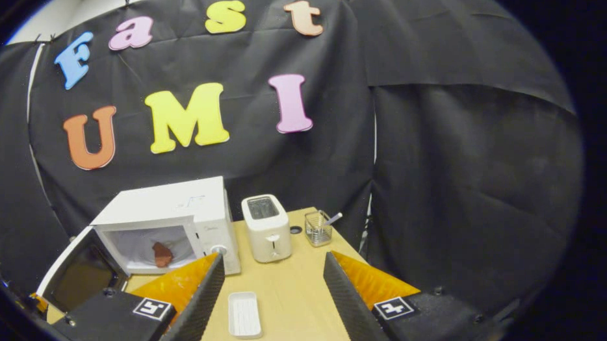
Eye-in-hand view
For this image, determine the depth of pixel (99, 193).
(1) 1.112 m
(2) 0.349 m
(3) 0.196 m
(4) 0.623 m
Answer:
4
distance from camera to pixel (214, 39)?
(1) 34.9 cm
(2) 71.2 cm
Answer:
2
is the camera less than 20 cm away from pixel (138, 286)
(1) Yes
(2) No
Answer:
2
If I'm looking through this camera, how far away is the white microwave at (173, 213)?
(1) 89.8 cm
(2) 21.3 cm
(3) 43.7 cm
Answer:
3
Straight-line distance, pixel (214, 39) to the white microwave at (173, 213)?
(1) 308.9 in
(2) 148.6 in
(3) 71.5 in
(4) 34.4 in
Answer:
4
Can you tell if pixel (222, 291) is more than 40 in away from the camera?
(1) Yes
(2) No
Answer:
2
